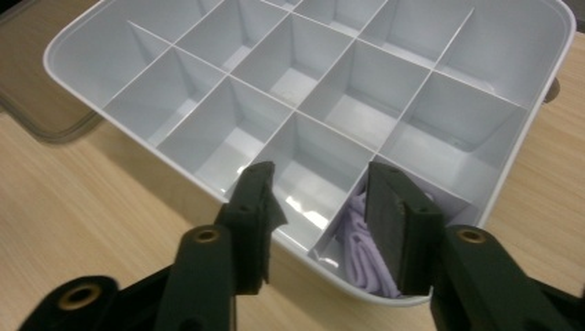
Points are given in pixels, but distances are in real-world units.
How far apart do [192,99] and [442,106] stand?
0.714 feet

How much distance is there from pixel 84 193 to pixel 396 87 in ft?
0.91

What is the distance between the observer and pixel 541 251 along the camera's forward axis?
203 millimetres

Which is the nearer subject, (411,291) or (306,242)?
(411,291)

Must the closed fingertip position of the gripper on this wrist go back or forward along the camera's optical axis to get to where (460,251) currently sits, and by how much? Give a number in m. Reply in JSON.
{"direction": "back", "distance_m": 0.051}

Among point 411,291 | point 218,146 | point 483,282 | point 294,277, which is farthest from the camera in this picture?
point 218,146

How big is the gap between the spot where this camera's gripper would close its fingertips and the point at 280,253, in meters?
0.12

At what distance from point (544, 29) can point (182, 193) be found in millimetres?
294

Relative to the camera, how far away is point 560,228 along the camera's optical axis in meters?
0.21

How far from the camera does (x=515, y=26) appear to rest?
0.22 m

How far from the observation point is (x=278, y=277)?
0.696 feet

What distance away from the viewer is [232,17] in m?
0.28

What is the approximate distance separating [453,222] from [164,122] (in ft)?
0.81

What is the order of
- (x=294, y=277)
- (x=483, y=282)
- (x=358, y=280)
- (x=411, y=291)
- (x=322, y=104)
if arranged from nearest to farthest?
(x=483, y=282), (x=411, y=291), (x=358, y=280), (x=294, y=277), (x=322, y=104)

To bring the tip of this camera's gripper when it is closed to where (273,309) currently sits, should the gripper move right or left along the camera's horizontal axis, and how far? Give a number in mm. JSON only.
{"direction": "left", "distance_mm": 21}

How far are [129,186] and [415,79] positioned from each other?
0.25 metres

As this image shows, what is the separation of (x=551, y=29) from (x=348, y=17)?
0.16 m

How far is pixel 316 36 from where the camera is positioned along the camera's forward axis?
25.1 centimetres

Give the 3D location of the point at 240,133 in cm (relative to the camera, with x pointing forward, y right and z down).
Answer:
(26.4, -4.5, -2.8)

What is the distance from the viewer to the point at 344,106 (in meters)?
0.27

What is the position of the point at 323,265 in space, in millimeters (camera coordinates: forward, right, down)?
(208, 22, 70)

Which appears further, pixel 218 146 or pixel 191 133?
pixel 218 146

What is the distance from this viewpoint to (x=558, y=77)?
0.862ft

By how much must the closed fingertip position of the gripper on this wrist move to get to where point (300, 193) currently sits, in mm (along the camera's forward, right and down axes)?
(121, -3, 16)

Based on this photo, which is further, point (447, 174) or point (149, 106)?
point (149, 106)

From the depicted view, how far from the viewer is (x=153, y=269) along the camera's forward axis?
0.736ft

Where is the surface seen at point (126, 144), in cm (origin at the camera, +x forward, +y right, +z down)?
(27.7, -15.3, -2.0)
